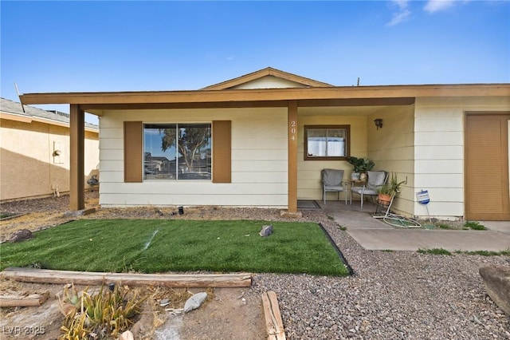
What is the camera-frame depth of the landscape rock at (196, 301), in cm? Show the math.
Opposite edges: (183, 309), (207, 293)
True size across the view ≈ 23.4 cm
Size in the image = √((207 − 183)² + (309 − 293)²) = 29 px
Focal length ≈ 220 px
Depth = focal length × true size / size in the image = 220 × 23.4 / 29 = 177.5 cm
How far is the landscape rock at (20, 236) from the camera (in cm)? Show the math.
Opposite edges: (8, 240), (32, 232)
True size across the view ≈ 37.2 cm
Size in the image = √((32 − 8)² + (240 − 232)²) = 25 px
Depth = focal length × true size / size in the image = 220 × 37.2 / 25 = 327.4 cm
